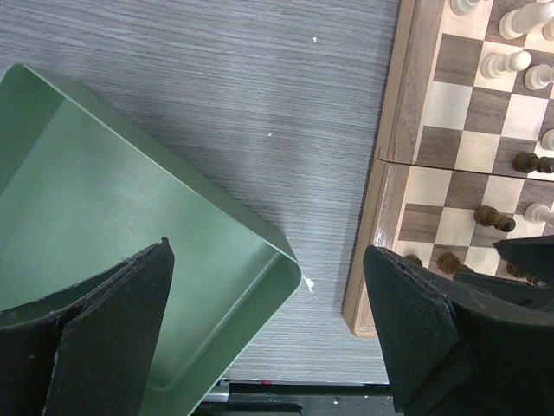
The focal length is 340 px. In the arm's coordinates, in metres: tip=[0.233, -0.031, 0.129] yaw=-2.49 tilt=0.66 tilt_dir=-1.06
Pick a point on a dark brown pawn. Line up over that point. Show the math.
Dark brown pawn: pixel (486, 216)
Spot straight below the gripper: (254, 200)
Gap right in the image ≈ 0.168 m
Gap up in the image ≈ -0.009 m
Image right, in the arm's axes = (cos(yaw), sin(yaw)) = (cos(-2.49), sin(-2.49)) = (-0.795, -0.606)
Image up, in the arm's axes = (-sin(yaw), cos(yaw)) = (0.606, -0.795)
Move = gap right × image right + gap up × image up = 0.168 × (-0.795, -0.606) + (-0.009) × (0.606, -0.795) = (-0.139, -0.095) m
Target = tip + move = (0.233, -0.031) + (-0.139, -0.095) = (0.094, -0.126) m
Distance to move = √((-0.139)² + (-0.095)²) = 0.168 m
Lined up already (within 0.02 m)? 0.168 ≥ 0.02, so no
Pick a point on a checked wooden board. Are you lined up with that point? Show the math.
Checked wooden board: pixel (454, 126)
Spot straight below the gripper: (254, 200)
Gap right in the image ≈ 0.139 m
Gap up in the image ≈ 0.056 m
Image right, in the arm's axes = (cos(yaw), sin(yaw)) = (cos(-2.49), sin(-2.49)) = (-0.795, -0.606)
Image up, in the arm's axes = (-sin(yaw), cos(yaw)) = (0.606, -0.795)
Move = gap right × image right + gap up × image up = 0.139 × (-0.795, -0.606) + 0.056 × (0.606, -0.795) = (-0.077, -0.129) m
Target = tip + move = (0.233, -0.031) + (-0.077, -0.129) = (0.156, -0.160) m
Distance to move = √((-0.077)² + (-0.129)²) = 0.150 m
Lined up (within 0.02 m)? 0.150 ≥ 0.02, so no
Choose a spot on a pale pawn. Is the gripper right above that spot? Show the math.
Pale pawn: pixel (497, 64)
Spot straight below the gripper: (254, 200)
Gap right in the image ≈ 0.158 m
Gap up in the image ≈ 0.096 m
Image right, in the arm's axes = (cos(yaw), sin(yaw)) = (cos(-2.49), sin(-2.49)) = (-0.795, -0.606)
Image up, in the arm's axes = (-sin(yaw), cos(yaw)) = (0.606, -0.795)
Move = gap right × image right + gap up × image up = 0.158 × (-0.795, -0.606) + 0.096 × (0.606, -0.795) = (-0.067, -0.172) m
Target = tip + move = (0.233, -0.031) + (-0.067, -0.172) = (0.166, -0.203) m
Distance to move = √((-0.067)² + (-0.172)²) = 0.185 m
Lined up (within 0.02 m)? 0.185 ≥ 0.02, so no
